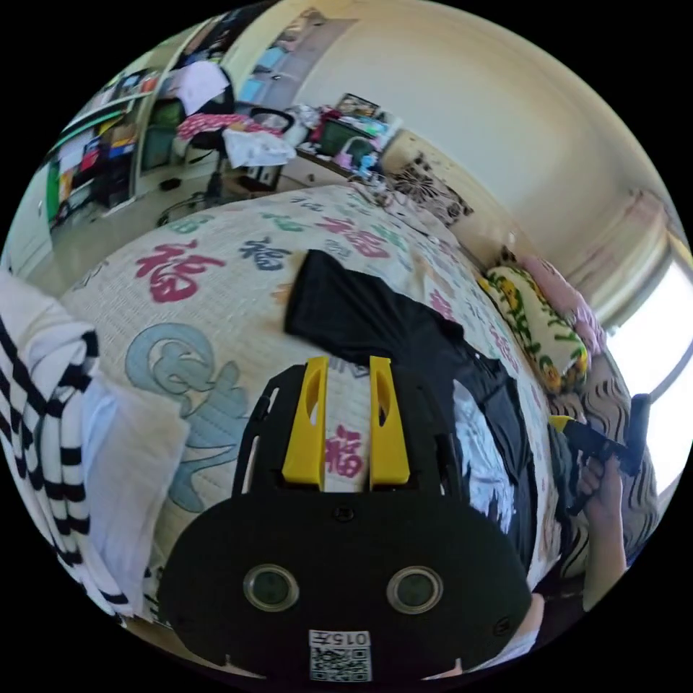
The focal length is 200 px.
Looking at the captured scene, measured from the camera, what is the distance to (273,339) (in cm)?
24.2

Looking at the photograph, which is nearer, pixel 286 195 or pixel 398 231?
pixel 286 195

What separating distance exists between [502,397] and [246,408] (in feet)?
1.863

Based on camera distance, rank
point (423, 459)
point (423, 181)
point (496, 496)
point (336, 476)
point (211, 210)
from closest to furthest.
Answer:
1. point (423, 459)
2. point (336, 476)
3. point (496, 496)
4. point (211, 210)
5. point (423, 181)

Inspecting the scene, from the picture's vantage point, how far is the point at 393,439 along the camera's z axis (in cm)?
7.2

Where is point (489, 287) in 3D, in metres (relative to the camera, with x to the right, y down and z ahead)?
(0.894, -0.423, 1.099)

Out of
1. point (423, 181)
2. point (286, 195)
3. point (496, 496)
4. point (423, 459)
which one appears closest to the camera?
point (423, 459)

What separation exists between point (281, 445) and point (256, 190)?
6.306 feet

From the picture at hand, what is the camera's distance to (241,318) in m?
0.237

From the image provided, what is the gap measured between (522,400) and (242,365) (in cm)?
79.8

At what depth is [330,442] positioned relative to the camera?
0.652 ft

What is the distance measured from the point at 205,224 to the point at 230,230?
6.1 cm

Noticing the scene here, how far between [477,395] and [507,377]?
0.226 m

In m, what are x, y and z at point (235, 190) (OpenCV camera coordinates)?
(-0.917, -1.282, 1.137)

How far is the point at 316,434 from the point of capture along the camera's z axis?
0.074m

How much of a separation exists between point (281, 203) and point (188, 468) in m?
0.658

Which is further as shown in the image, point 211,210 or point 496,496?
point 211,210

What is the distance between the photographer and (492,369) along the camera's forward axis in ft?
1.576

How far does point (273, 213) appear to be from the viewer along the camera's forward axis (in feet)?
1.412

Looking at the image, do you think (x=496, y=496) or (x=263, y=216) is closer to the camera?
(x=496, y=496)

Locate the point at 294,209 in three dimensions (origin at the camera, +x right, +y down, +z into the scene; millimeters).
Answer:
(-166, -420, 495)

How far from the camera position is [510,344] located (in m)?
0.809

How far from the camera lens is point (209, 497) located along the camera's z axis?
125 millimetres
